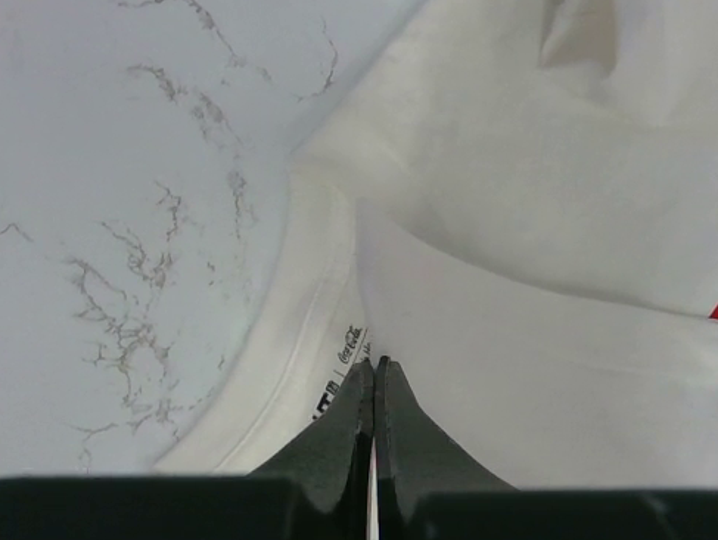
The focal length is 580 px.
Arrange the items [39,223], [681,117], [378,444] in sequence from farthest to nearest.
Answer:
[39,223], [681,117], [378,444]

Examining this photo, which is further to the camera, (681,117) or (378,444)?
(681,117)

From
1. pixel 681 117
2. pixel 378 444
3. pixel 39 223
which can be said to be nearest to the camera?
pixel 378 444

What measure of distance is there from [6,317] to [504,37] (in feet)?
0.745

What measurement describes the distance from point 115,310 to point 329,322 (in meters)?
0.088

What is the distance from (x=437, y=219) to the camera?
0.224 m

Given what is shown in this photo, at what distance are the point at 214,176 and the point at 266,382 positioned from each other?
0.279 ft

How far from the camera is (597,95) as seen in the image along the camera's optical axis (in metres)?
0.214

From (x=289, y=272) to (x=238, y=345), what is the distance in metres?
0.038

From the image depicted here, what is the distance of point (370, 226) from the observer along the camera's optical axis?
225mm

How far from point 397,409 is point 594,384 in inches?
5.84

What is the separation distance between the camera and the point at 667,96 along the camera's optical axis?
0.696 ft

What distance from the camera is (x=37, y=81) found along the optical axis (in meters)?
0.226

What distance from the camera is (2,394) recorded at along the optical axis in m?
0.248

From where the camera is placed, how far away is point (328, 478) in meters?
0.076

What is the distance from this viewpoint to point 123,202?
0.232 meters

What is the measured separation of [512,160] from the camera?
219 millimetres

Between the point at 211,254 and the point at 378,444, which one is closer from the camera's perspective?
the point at 378,444

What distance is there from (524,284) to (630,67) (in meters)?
0.088

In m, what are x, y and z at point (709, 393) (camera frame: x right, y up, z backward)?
(0.142, -0.050, -0.224)

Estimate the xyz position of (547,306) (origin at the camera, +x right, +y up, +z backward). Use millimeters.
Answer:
(74, -14, -223)

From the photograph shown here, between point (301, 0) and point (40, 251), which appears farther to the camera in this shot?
point (40, 251)

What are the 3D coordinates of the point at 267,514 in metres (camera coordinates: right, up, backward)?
(-0.005, -0.014, -0.032)
